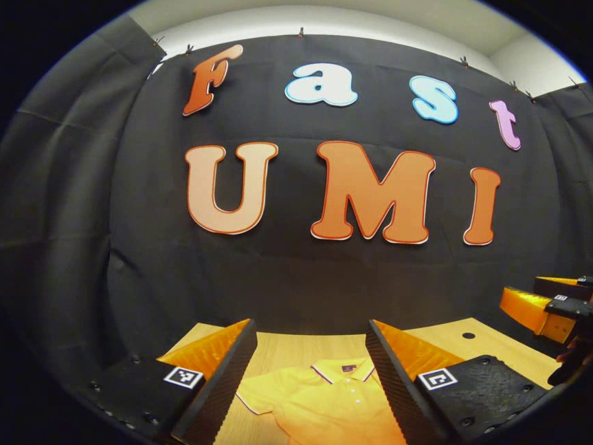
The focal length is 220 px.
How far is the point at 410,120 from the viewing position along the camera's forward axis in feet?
1.948

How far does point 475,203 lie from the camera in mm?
586

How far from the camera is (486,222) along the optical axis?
0.581 metres

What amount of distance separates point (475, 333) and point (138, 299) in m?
1.177

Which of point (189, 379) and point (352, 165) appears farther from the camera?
point (352, 165)

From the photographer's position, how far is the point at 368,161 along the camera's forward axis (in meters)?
0.606

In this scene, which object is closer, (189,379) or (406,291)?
(189,379)

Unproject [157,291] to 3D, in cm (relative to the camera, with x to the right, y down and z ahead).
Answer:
(-48.5, 26.2, 61.6)

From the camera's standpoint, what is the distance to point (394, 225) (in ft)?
1.997

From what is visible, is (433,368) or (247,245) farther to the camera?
(247,245)

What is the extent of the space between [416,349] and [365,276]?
58.5 cm

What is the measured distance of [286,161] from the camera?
631 mm

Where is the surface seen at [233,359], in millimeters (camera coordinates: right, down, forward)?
(-36, 83, 94)

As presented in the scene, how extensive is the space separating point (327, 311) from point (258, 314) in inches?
9.10

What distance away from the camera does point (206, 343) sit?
0.103 meters

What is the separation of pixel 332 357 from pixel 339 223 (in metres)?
0.458

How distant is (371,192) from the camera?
2.008 feet

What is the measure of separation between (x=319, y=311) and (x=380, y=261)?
0.269m

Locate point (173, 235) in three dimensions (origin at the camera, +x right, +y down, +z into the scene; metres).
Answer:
(-0.410, 0.045, 0.649)

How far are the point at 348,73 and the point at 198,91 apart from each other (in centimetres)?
54.6

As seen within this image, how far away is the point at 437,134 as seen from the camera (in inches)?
22.90
